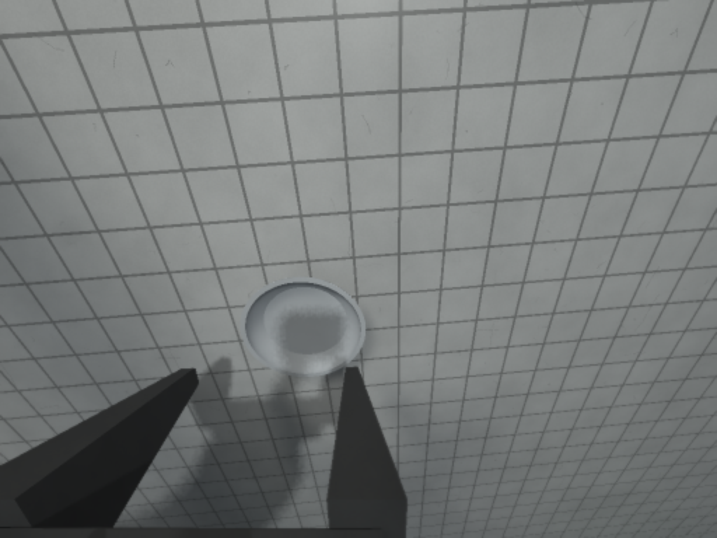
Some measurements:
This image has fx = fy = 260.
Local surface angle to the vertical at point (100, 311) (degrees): 90
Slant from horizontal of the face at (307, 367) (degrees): 49
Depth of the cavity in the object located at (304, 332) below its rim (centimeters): 0.9
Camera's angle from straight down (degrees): 26
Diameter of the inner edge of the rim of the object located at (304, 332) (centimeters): 7.1
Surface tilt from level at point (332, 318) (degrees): 0
